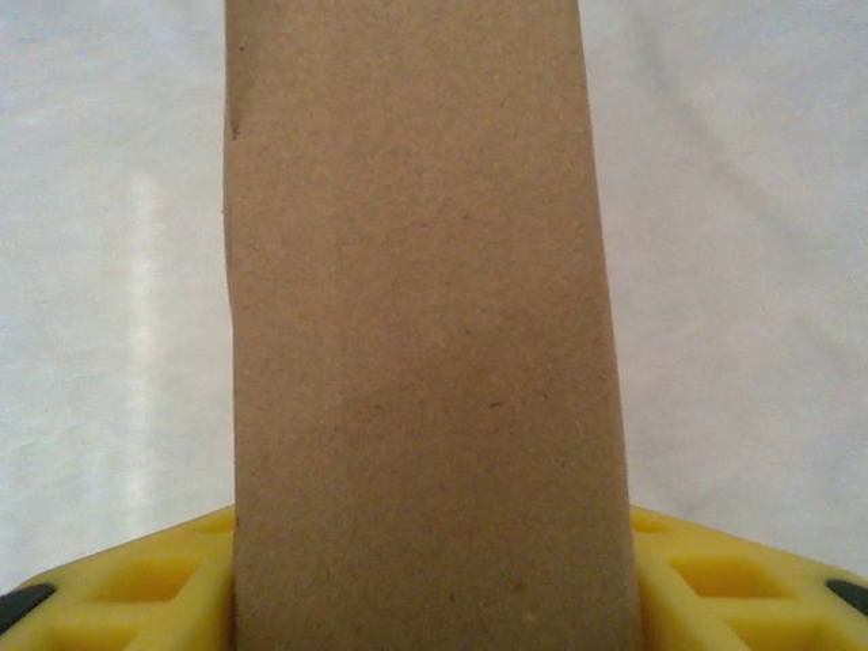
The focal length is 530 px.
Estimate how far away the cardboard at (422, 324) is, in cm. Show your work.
Real size: about 4.9 cm
Endpoints: (235, 330), (609, 320)
Size in pixels = sqrt((609 - 235)^2 + (330 - 320)^2) = 374 px
Depth = focal length * real size / size in pixels = 530 * 4.9 / 374 = 6.9 cm
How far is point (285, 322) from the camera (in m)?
0.069
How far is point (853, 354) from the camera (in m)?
0.266
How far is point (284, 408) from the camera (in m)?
0.068
